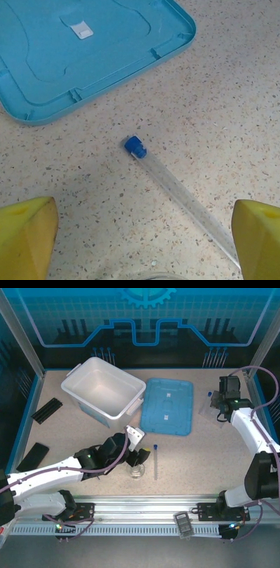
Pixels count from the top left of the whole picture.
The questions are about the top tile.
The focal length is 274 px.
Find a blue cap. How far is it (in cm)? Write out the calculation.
Pixel: (135, 146)
Opposite edges: (127, 139), (144, 156)
Span in pixels = sqrt((144 - 127)^2 + (156 - 139)^2) = 24 px
Actual span ≈ 2.3 cm
Depth = focal length * actual span / span in pixels = 274 * 2.3 / 24 = 26.3 cm
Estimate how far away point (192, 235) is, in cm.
23.6
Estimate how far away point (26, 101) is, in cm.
29.1
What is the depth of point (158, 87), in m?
0.310
